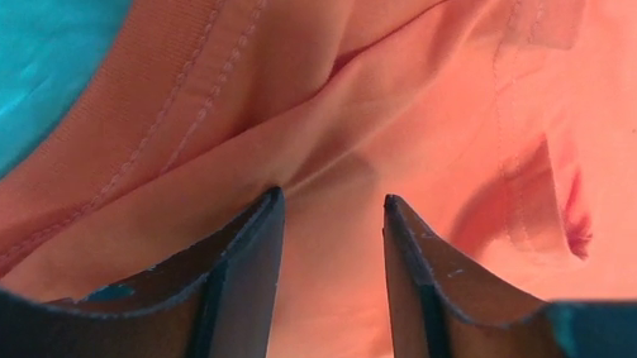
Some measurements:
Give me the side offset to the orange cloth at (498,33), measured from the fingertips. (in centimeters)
I'd say 5.4 centimeters to the right.
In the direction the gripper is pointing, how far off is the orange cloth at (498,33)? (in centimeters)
It's 5.2 centimeters.
